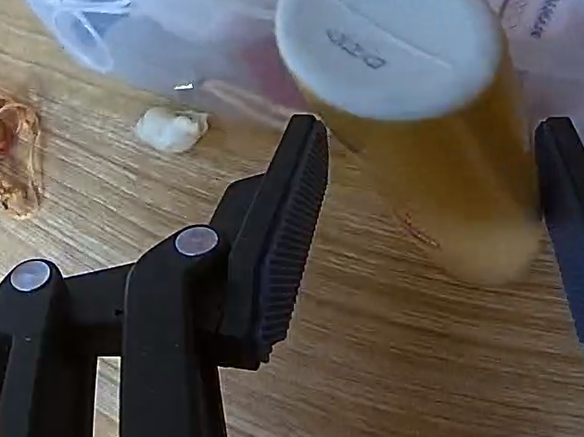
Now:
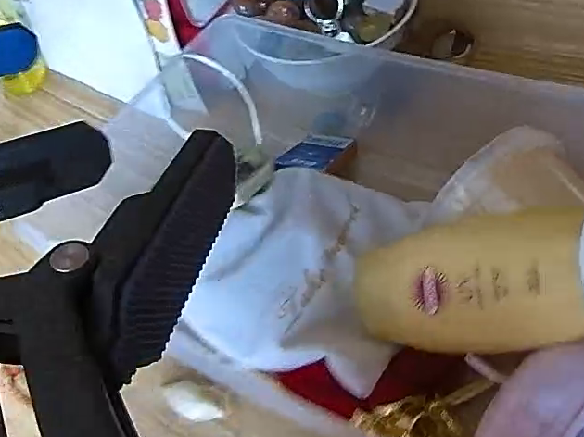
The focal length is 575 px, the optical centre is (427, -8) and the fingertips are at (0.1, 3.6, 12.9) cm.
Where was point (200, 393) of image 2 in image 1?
[172, 114]
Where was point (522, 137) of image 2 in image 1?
out of view
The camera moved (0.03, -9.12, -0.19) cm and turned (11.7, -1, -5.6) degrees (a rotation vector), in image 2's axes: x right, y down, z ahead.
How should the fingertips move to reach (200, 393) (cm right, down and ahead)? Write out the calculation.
Same point in image 1: (172, 114)
Lens distortion: too large to triangulate
Estimated depth ≈ 17.6 cm
Right of the camera ≈ -9.1 cm
Down from the camera ≈ 16.2 cm
From the fingertips = (right, down, depth) - fingertips = (-9.1, 16.2, 17.6) - (0.1, 3.6, 12.9) = (-9.2, 12.6, 4.7) cm
Between the fingers? no
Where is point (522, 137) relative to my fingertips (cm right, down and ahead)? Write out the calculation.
Same point in image 1: out of view, so can't triangulate
Estimated depth ≈ 21.3 cm
Right of the camera ≈ 3.6 cm
Down from the camera ≈ 5.6 cm
From the fingertips = (right, down, depth) - fingertips = (3.6, 5.6, 21.3) - (0.1, 3.6, 12.9) = (3.5, 2.0, 8.4) cm
Between the fingers? no
